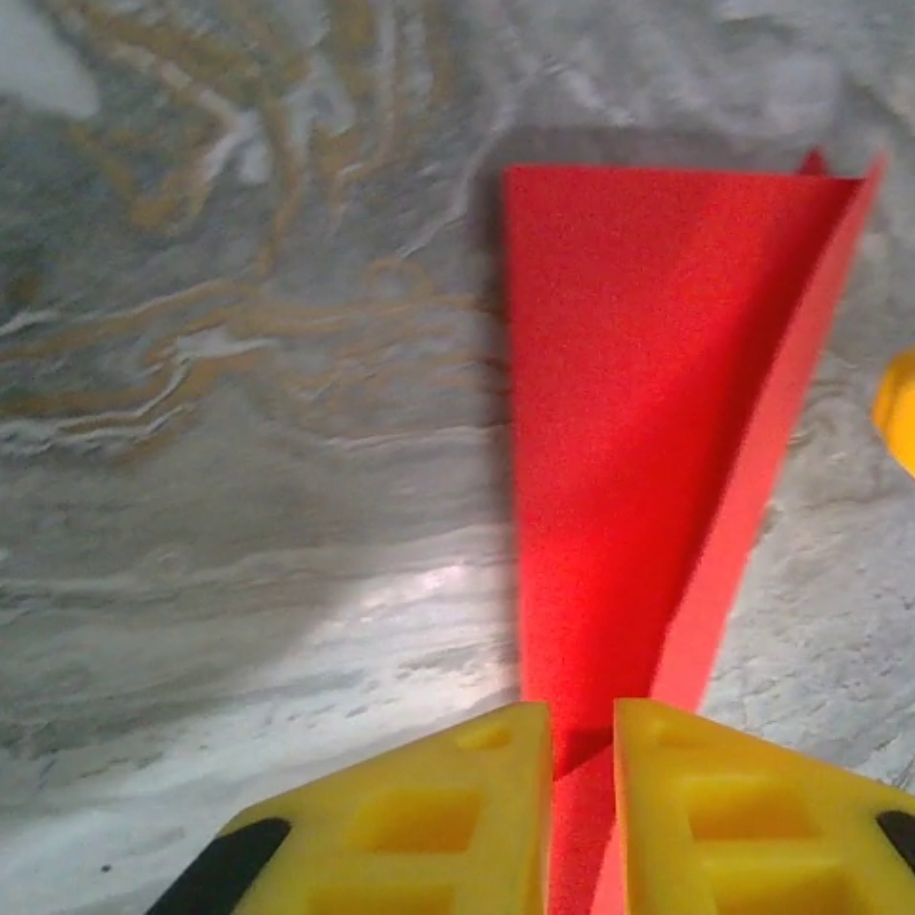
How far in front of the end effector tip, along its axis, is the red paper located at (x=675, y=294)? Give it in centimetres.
5.9 cm

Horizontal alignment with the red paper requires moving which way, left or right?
Right

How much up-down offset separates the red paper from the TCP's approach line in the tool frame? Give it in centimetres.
4.2 cm up

